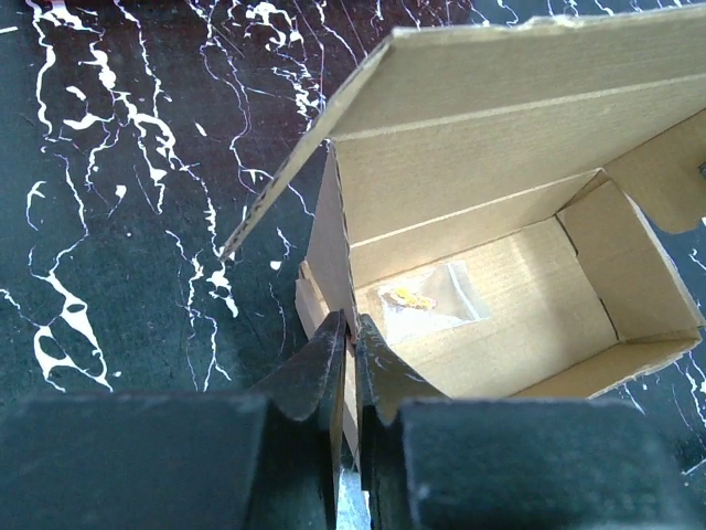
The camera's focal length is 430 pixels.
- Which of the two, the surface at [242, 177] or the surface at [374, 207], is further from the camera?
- The surface at [242, 177]
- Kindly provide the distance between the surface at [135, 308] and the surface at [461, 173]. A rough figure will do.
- 6 inches
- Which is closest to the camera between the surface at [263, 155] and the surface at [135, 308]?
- The surface at [135, 308]
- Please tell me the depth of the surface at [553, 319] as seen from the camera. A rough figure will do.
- 10 inches
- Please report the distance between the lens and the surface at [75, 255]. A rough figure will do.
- 8 inches
